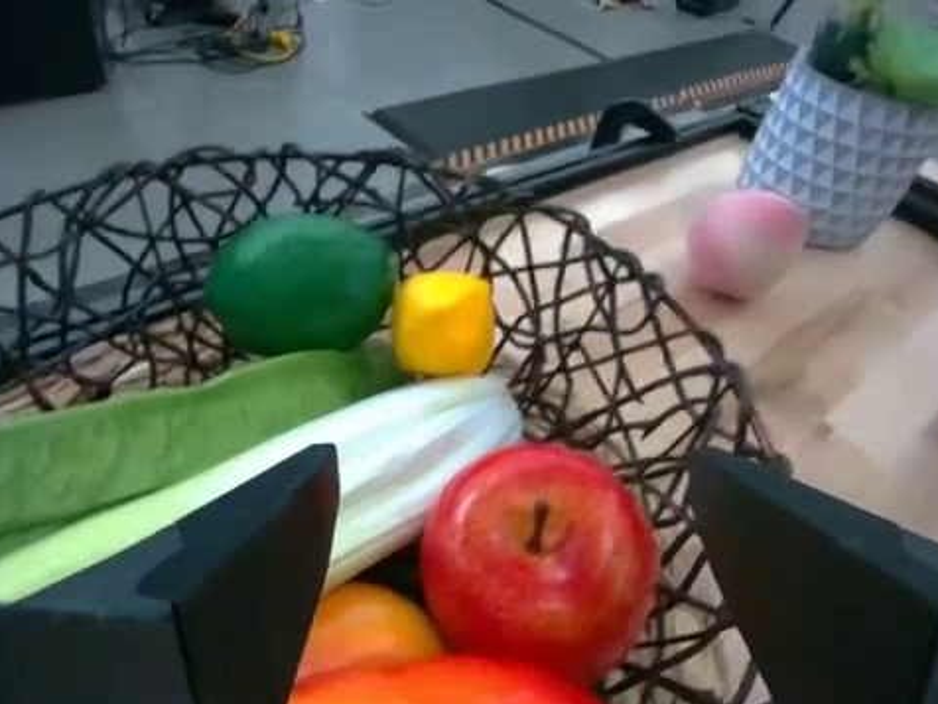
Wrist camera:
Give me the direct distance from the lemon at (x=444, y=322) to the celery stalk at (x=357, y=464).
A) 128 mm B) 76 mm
B
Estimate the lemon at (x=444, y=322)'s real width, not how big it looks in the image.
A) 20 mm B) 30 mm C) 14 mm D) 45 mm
D
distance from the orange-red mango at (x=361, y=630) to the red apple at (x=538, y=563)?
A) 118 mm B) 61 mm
B
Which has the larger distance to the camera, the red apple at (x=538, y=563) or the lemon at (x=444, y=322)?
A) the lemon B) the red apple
A
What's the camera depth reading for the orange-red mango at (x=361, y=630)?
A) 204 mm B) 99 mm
A
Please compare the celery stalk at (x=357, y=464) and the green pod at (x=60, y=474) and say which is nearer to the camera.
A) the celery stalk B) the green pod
B
